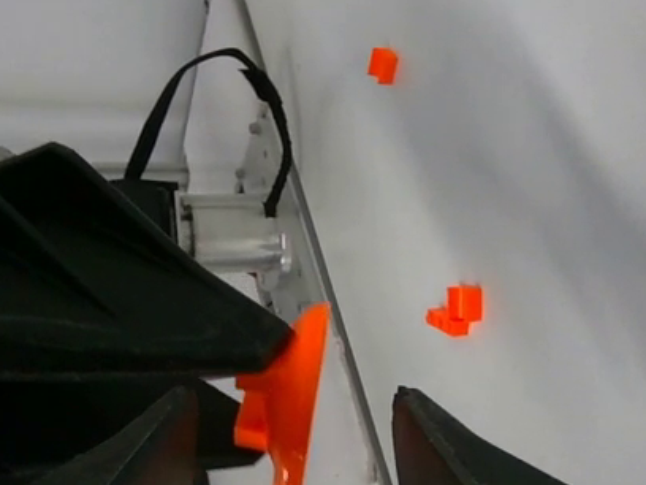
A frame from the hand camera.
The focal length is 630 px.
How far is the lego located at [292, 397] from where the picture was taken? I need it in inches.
5.5 in
